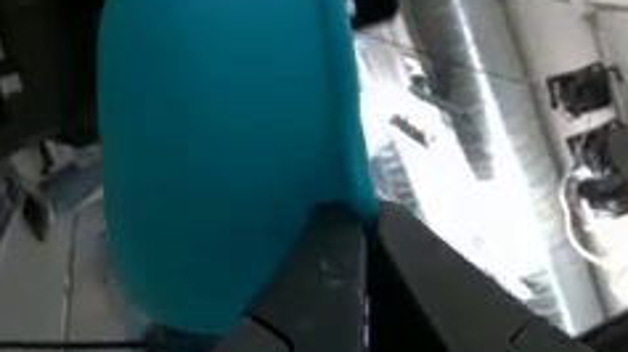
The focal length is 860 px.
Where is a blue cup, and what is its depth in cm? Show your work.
Position in the image: (229, 86)
Opposite edges: (103, 155), (357, 117)
Apparent span = sqrt((357 - 103)**2 + (155 - 117)**2) = 257 px
True span ~ 3.4 cm
Depth = focal length * true span / apparent span = 860 * 3.4 / 257 = 11.4 cm
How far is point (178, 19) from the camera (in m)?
0.113
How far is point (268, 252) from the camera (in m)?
0.110
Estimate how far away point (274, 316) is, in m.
0.075
